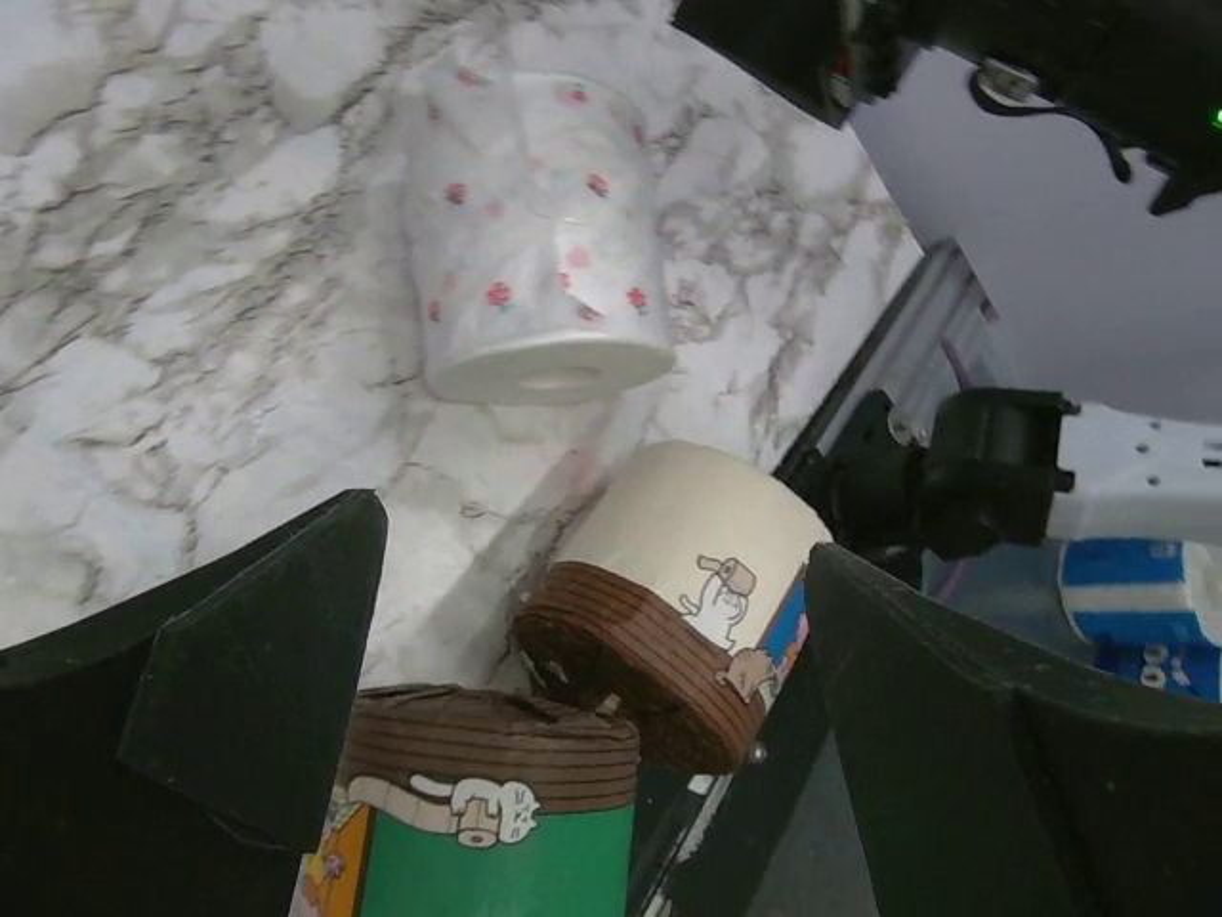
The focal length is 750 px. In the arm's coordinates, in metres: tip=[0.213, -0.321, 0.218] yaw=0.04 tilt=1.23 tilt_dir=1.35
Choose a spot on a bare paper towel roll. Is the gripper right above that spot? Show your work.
Bare paper towel roll: at (537, 256)
Going straight down, the gripper lands at: (313, 618)
Error right in the image ≈ 0.037 m
Error up in the image ≈ 0.124 m
Image right, in the arm's axes = (cos(yaw), sin(yaw)) = (cos(0.04), sin(0.04)) = (0.999, 0.040)
Image up, in the arm's axes = (-sin(yaw), cos(yaw)) = (-0.040, 0.999)
Move = error right * image right + error up * image up = 0.037 * (0.999, 0.040) + 0.124 * (-0.040, 0.999) = (0.032, 0.125) m
Target = tip + move = (0.213, -0.321) + (0.032, 0.125) = (0.245, -0.196) m
Distance to move = sqrt(0.032^2 + 0.125^2) = 0.129 m
Lined up (within 0.02 m)? 0.129 >= 0.02, so no
